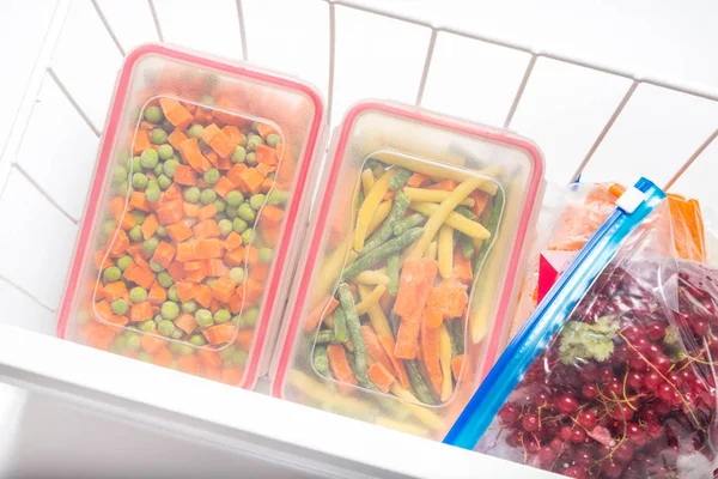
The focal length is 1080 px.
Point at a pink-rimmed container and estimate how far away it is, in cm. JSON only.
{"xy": [285, 176], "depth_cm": 59.7}
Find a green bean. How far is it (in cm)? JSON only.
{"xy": [353, 329], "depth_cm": 58.0}
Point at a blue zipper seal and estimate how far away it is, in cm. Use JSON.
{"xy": [552, 313], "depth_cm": 52.9}
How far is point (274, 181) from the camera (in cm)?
59.6
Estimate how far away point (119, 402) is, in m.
0.426
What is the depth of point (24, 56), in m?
0.715
